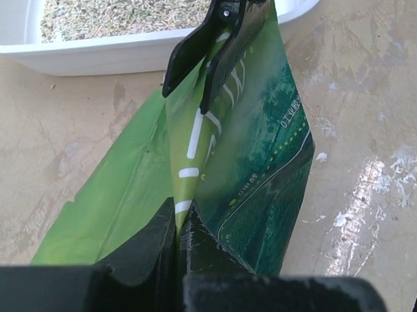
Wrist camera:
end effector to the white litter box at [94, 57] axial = 20 cm.
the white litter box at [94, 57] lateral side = Left.
